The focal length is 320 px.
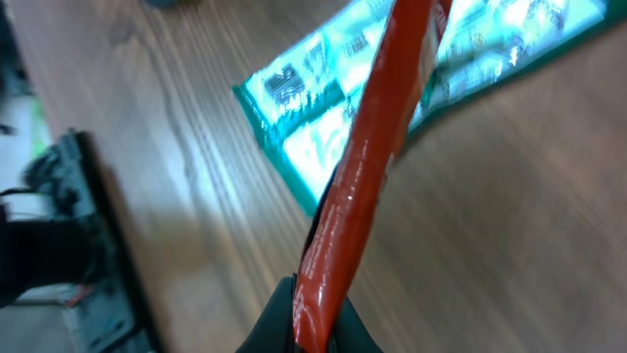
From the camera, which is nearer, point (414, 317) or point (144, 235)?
point (414, 317)

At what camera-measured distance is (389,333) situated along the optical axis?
0.239 meters

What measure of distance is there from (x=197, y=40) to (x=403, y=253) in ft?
0.995

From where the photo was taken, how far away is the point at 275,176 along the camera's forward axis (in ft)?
0.953

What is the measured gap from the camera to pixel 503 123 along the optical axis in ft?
0.762

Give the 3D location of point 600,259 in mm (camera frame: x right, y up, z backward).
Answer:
(186, -54, -202)

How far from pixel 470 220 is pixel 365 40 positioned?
0.150m

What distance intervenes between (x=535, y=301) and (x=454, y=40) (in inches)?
7.23

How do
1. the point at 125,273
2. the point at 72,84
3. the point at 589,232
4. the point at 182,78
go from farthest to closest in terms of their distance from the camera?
the point at 72,84 → the point at 182,78 → the point at 125,273 → the point at 589,232

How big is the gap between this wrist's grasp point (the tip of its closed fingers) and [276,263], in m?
0.191

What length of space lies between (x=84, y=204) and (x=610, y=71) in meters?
0.469

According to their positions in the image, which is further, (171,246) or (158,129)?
(158,129)

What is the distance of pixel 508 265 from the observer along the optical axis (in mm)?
218

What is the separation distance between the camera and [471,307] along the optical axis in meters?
0.223

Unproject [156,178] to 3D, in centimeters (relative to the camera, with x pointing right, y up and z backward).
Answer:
(-16.5, -0.3, -34.0)

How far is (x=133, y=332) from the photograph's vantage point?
0.295 metres

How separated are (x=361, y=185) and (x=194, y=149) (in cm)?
29.2

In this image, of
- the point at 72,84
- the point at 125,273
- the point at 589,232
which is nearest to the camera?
the point at 589,232

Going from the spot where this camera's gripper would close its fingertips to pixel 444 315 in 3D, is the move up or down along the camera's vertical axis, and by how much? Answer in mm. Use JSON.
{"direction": "down", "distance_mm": 66}

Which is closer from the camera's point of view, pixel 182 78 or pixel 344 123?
pixel 344 123

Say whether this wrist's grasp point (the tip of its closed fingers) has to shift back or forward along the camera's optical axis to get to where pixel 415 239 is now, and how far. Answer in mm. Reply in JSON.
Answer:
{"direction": "forward", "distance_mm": 147}

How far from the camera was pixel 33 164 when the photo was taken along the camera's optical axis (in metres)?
0.383

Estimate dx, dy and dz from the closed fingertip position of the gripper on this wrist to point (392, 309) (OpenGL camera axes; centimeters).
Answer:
(6.3, -6.7, -14.6)

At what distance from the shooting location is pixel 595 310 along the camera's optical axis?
199mm

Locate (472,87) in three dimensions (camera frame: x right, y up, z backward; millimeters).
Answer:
(119, 64, -231)

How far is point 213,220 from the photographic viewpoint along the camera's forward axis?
30.8cm

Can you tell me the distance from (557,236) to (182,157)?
1.078 ft
